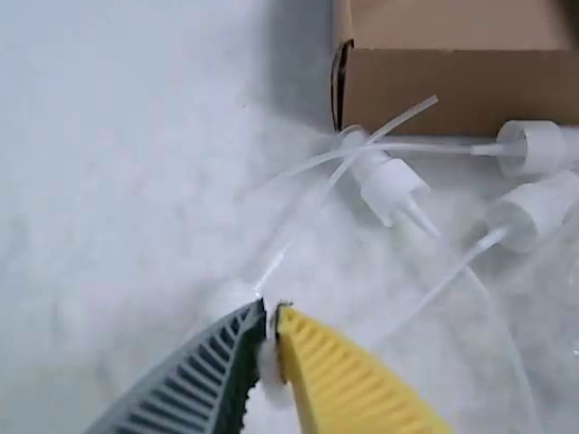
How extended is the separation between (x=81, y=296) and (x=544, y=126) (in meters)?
0.203

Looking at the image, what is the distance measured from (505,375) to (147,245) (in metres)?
0.146

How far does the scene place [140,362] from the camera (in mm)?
180

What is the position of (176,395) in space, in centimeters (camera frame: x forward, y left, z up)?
(9.1, 2.1, -3.3)

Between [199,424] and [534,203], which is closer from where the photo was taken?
[199,424]

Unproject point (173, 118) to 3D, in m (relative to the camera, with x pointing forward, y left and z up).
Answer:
(0.228, 0.055, 0.047)

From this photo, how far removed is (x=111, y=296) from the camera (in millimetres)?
188

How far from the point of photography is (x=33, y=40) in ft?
0.843

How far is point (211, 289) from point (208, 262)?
0.011 metres

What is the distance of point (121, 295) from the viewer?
0.189 metres

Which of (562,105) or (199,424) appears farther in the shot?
(562,105)

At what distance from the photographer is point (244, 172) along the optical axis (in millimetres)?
215

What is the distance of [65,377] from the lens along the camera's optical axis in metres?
0.178

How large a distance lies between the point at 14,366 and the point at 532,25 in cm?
30.9

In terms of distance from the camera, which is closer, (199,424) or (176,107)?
(199,424)

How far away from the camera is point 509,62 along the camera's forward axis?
0.637ft

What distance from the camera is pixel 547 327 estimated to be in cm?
18.3
